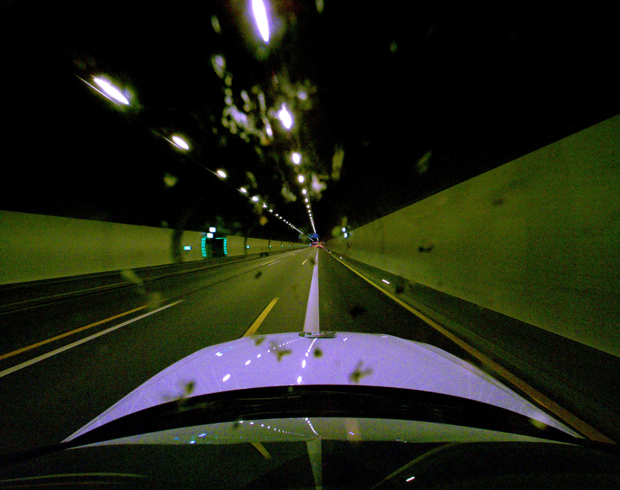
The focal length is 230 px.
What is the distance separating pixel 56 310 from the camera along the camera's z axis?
561 cm

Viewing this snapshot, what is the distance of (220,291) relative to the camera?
7706mm

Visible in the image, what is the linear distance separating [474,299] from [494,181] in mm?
2631

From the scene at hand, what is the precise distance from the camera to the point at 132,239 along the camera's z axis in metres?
16.2

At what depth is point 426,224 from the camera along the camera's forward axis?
8.26 m

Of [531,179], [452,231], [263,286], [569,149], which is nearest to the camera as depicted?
[569,149]

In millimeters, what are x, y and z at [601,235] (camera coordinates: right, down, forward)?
(3968, -111, 3202)

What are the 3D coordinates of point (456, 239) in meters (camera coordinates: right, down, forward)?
(3.99, -0.12, 6.54)

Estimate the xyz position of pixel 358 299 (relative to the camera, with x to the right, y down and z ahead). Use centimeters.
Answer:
(123, 155, 652)

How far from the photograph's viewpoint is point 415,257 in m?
9.18

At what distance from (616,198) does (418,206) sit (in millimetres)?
5686

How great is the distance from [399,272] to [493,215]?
556cm

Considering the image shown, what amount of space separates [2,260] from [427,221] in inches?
663

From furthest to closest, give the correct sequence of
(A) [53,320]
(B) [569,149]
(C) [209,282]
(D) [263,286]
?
(C) [209,282] → (D) [263,286] → (A) [53,320] → (B) [569,149]

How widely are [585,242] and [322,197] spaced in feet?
74.5

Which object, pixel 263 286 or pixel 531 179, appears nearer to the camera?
pixel 531 179

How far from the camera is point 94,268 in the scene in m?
13.2

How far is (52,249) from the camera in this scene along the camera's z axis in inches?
446

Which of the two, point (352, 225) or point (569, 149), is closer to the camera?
point (569, 149)

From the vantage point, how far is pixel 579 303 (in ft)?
11.0

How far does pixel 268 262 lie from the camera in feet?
67.4

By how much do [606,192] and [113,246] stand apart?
20.3m
